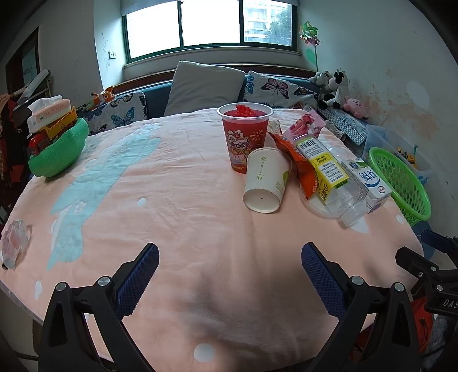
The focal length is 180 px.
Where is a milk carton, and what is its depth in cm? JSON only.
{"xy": [374, 190], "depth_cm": 22.5}
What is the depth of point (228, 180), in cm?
30.7
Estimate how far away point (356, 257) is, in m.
0.189
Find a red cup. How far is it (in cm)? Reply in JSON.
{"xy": [245, 133], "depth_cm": 25.5}
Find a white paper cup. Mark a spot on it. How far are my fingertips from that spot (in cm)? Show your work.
Where the fingertips would meet: pixel (228, 240), depth ≈ 13.1 cm
White paper cup: pixel (269, 167), depth ≈ 24.0 cm
Ahead = object depth − fingertip depth = 24.0 − 13.1 = 10.9 cm
Right of the fingertips ≈ 5.8 cm
Down from the fingertips ≈ -7.3 cm
Distance = √(ahead² + right² + down²) = √(10.9² + 5.8² + (-7.3)²) = 14.3 cm
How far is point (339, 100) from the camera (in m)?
0.994
